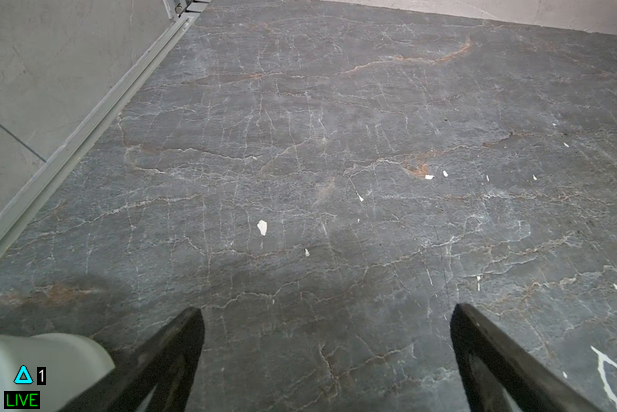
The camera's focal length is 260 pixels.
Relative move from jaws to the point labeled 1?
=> 104 millimetres to the left, 7 millimetres down and 10 millimetres back, gripper frame.
